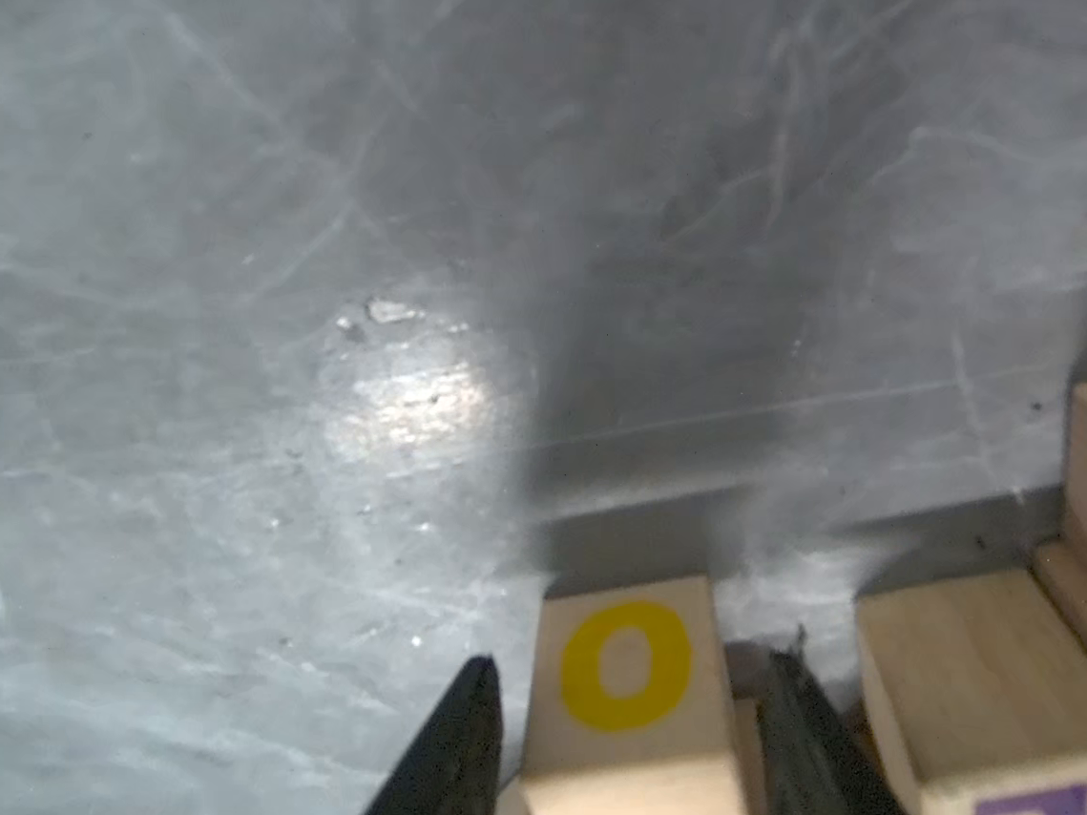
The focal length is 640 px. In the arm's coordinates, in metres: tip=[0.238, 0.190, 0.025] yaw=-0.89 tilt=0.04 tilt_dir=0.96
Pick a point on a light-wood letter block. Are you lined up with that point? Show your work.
Light-wood letter block: at (631, 780)
Where the gripper would land: (607, 695)
Offset right in the picture ≈ 0.003 m
Offset up in the picture ≈ -0.003 m
Picture right, in the arm's axes = (cos(yaw), sin(yaw)) = (cos(-0.89), sin(-0.89)) = (0.629, -0.777)
Picture up, in the arm's axes = (-sin(yaw), cos(yaw)) = (0.777, 0.629)
Move = offset right · picture right + offset up · picture up = 0.003 · (0.629, -0.777) + (-0.003) · (0.777, 0.629) = (0.000, -0.004) m
New position = tip + move = (0.238, 0.190) + (0.000, -0.004) = (0.238, 0.186) m
Length of the move = √(0.000² + (-0.004)²) = 0.004 m
Lined up (within 0.02 m)? 0.004 < 0.02, so yes
